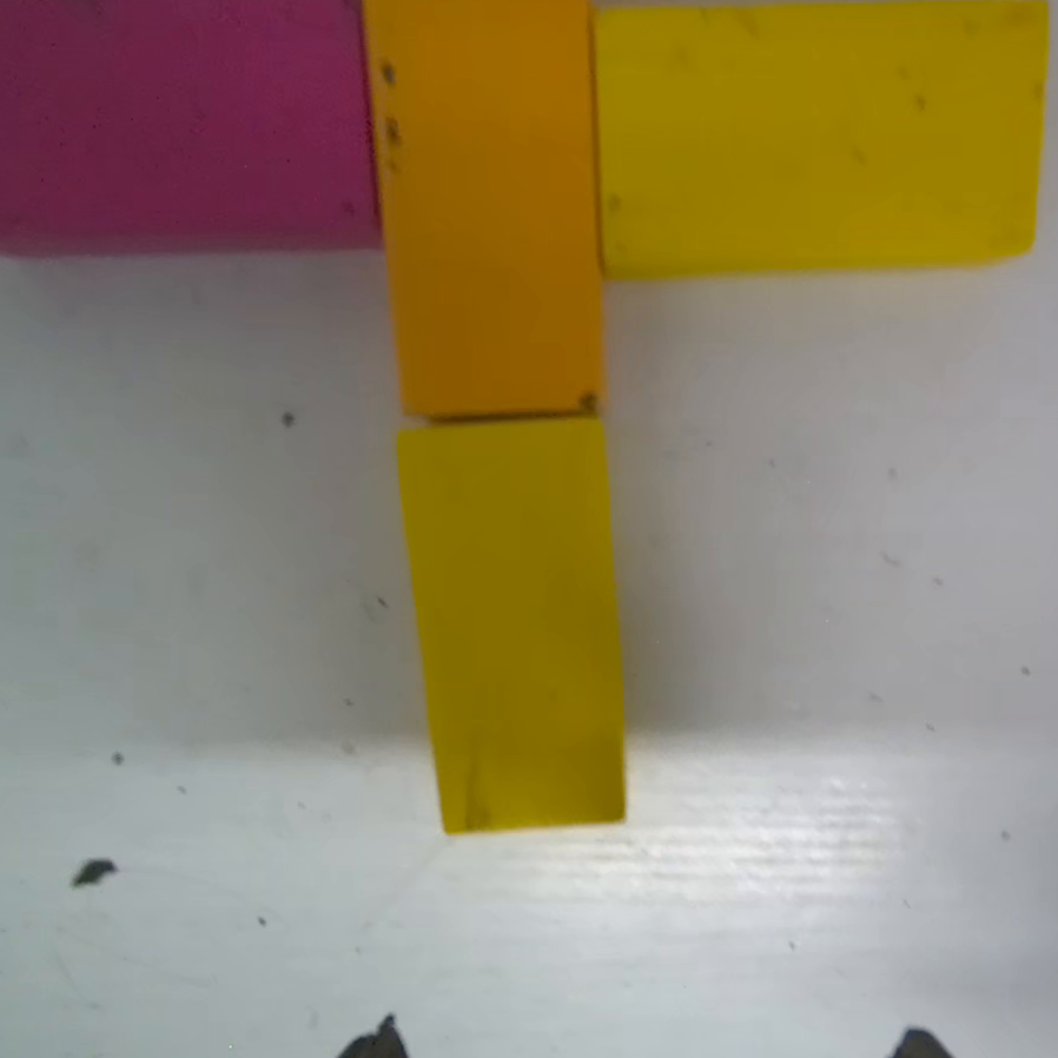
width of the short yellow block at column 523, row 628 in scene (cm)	3
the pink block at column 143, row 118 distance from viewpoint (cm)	11
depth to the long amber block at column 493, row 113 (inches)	4
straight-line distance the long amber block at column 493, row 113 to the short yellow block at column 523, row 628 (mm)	66
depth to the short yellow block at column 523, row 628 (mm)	121
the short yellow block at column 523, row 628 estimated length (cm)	6
